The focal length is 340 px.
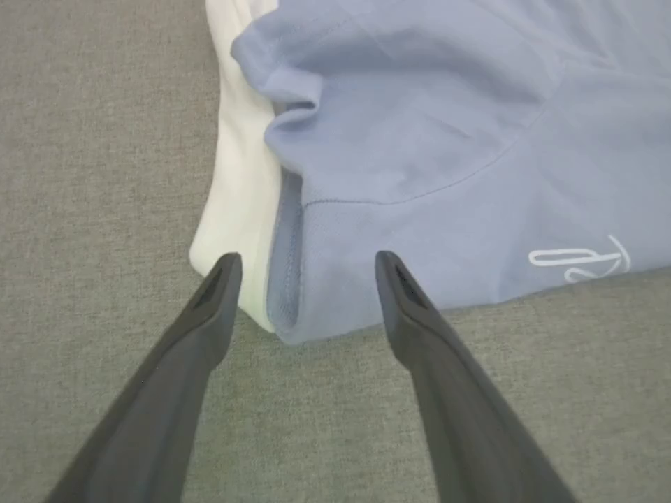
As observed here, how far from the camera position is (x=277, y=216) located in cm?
13.9

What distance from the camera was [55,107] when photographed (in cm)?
15.1

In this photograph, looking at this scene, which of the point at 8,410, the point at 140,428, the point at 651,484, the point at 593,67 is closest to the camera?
the point at 140,428

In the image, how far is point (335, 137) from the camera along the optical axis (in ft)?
0.491

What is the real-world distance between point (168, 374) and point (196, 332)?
12mm

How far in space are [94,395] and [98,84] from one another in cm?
15.0

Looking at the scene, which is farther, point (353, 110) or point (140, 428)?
point (353, 110)

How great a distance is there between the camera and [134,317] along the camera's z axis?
0.133 metres

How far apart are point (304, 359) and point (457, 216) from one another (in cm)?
8.7

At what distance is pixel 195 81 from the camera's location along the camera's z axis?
160 millimetres

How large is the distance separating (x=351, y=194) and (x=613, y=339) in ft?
0.420

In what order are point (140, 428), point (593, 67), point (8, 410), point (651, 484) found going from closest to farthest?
point (140, 428) < point (8, 410) < point (651, 484) < point (593, 67)

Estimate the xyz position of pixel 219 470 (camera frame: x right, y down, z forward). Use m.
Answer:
(-0.044, 0.085, 0.128)

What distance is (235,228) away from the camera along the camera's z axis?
5.50 inches

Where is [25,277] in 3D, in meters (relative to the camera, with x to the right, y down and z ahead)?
(-0.135, 0.012, 0.131)

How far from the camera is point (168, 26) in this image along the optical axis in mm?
170

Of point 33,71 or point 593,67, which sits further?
point 593,67

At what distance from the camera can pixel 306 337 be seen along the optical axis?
0.132 m

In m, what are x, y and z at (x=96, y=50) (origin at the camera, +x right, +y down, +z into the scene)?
(-0.128, -0.109, 0.162)

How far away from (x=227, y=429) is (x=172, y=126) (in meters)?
0.137

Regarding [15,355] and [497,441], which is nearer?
[497,441]

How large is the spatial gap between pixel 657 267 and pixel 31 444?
0.895ft

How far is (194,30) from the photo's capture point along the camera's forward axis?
17.0cm
